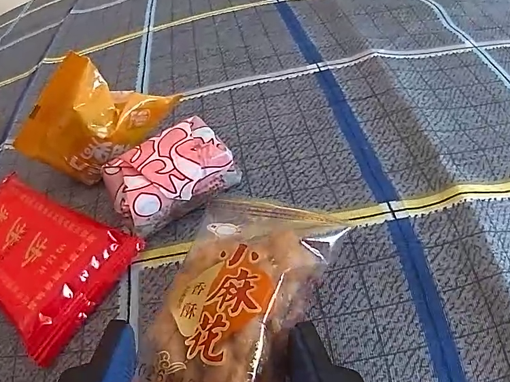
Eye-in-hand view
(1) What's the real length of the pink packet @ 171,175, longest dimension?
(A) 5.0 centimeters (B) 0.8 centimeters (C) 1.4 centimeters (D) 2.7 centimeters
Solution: A
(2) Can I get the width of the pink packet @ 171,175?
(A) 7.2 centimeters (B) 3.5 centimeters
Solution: B
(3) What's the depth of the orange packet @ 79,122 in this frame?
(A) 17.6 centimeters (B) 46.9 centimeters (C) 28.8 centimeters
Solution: A
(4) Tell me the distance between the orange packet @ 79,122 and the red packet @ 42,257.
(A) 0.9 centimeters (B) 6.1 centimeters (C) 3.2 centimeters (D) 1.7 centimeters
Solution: B
